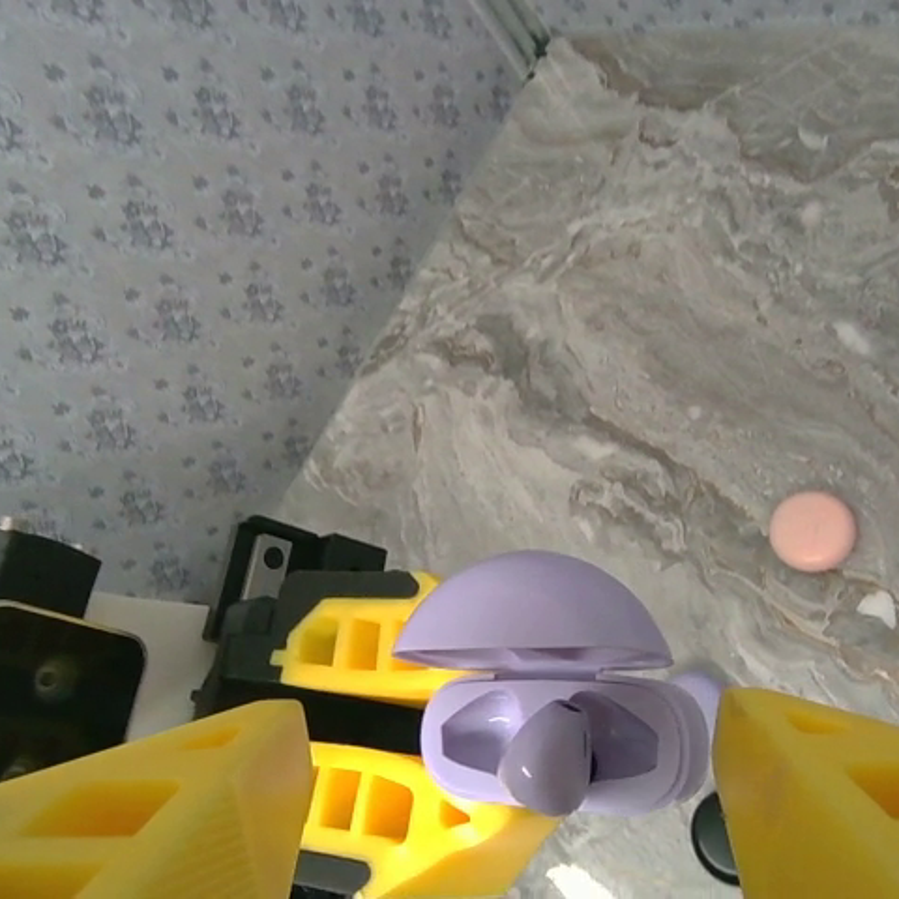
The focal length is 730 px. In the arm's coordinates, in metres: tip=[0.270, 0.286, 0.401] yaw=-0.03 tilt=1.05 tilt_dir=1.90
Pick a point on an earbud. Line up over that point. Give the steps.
Earbud: pixel (551, 759)
Going straight down, the gripper lands at: (585, 743)
Error right in the image ≈ -0.004 m
Error up in the image ≈ -0.002 m
Image right, in the arm's axes = (cos(yaw), sin(yaw)) = (cos(-0.03), sin(-0.03)) = (1.000, -0.030)
Image up, in the arm's axes = (-sin(yaw), cos(yaw)) = (0.030, 1.000)
Move = error right · image right + error up · image up = -0.004 · (1.000, -0.030) + (-0.002) · (0.030, 1.000) = (-0.004, -0.002) m
New position = tip + move = (0.270, 0.286) + (-0.004, -0.002) = (0.266, 0.284) m
Distance to move = √((-0.004)² + (-0.002)²) = 0.004 m
Lined up already (within 0.02 m)? 0.004 < 0.02, so yes
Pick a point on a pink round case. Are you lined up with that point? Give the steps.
Pink round case: pixel (813, 530)
Going straight down, the gripper lands at: (585, 743)
Error right in the image ≈ -0.008 m, ignoring height (the point only appears right of the landing spot because of the viewpoint)
Error up in the image ≈ 0.153 m
Image right, in the arm's axes = (cos(yaw), sin(yaw)) = (cos(-0.03), sin(-0.03)) = (1.000, -0.030)
Image up, in the arm's axes = (-sin(yaw), cos(yaw)) = (0.030, 1.000)
Move = error right · image right + error up · image up = -0.008 · (1.000, -0.030) + 0.153 · (0.030, 1.000) = (-0.003, 0.153) m
New position = tip + move = (0.270, 0.286) + (-0.003, 0.153) = (0.267, 0.439) m
Distance to move = √((-0.003)² + 0.153²) = 0.153 m
Lined up (within 0.02 m)? 0.153 ≥ 0.02, so no
